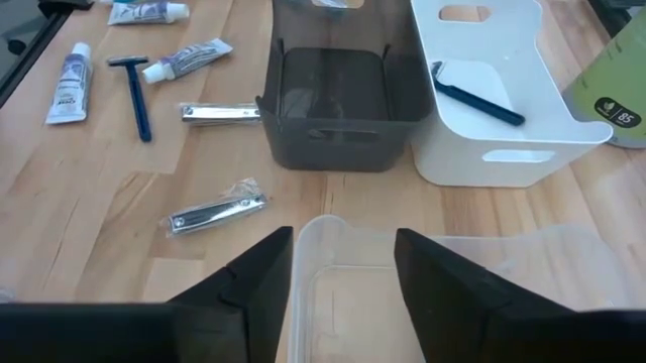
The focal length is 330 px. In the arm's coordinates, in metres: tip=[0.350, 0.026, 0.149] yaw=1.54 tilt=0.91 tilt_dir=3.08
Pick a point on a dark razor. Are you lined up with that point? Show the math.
Dark razor: at (479, 101)
Spot straight below the gripper: (325, 319)
Offset right in the picture: about 0.168 m
Offset up in the picture: about 0.221 m
Picture right, in the arm's axes = (cos(yaw), sin(yaw)) = (cos(1.54), sin(1.54)) = (0.031, 1.000)
Picture up, in the arm's axes = (-sin(yaw), cos(yaw)) = (-1.000, 0.031)
Move = offset right * picture right + offset up * picture up = 0.168 * (0.031, 1.000) + 0.221 * (-1.000, 0.031) = (-0.216, 0.175) m
Goal = tip + move = (0.350, 0.026) + (-0.216, 0.175) = (0.134, 0.201) m
Distance to move = sqrt((-0.216)^2 + 0.175^2) = 0.278 m
Lined up (within 0.02 m)? 0.278 >= 0.02, so no
